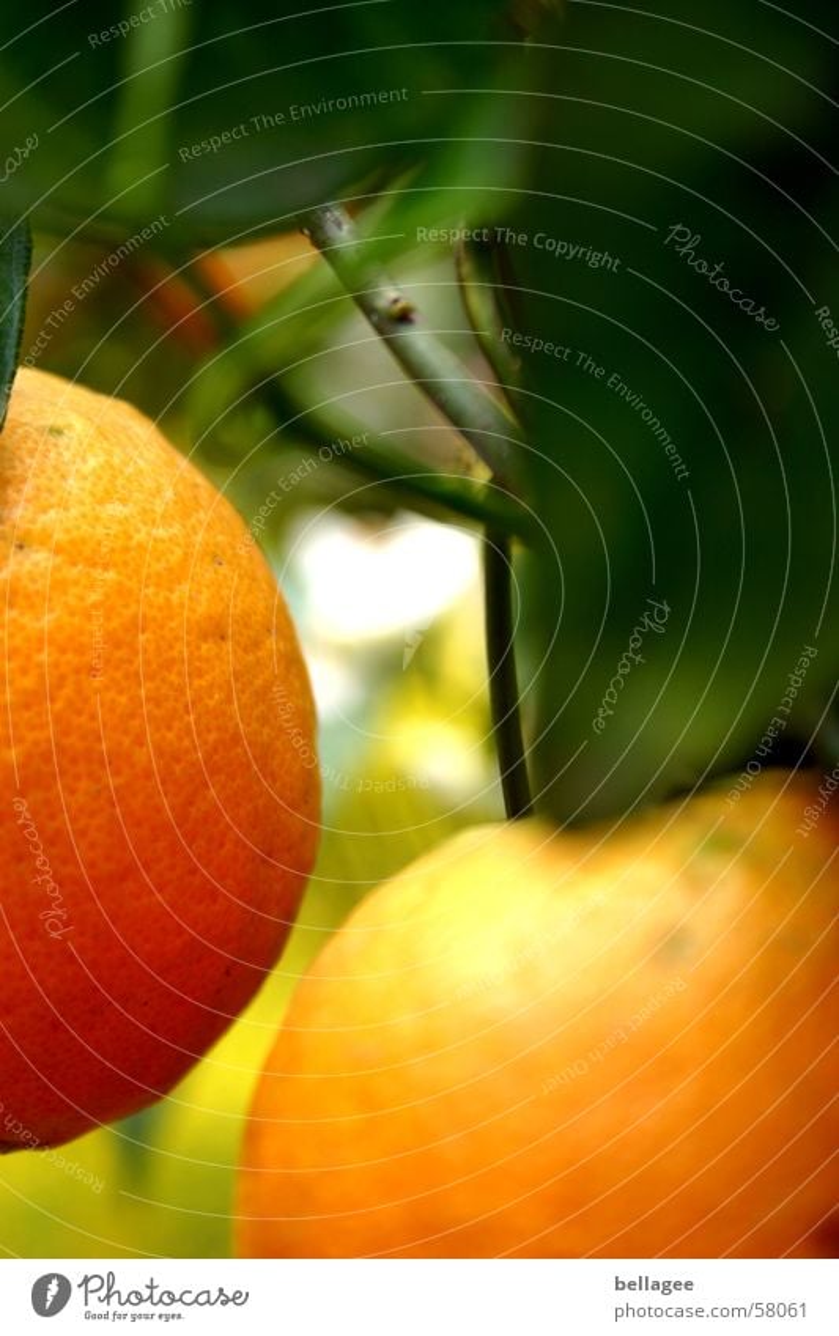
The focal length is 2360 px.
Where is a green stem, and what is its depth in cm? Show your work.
Position in the image: (502, 674)
Endpoints: (493, 529), (515, 819)
Apparent size = √((515 - 493)² + (819 - 529)²) = 291 px
Real size ≈ 3.1 cm
Distance from the camera = focal length · real size / apparent size = 2360 · 3.1 / 291 = 25.1 cm
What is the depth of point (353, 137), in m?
0.226
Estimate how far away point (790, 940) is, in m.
0.238
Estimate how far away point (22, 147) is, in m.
0.227
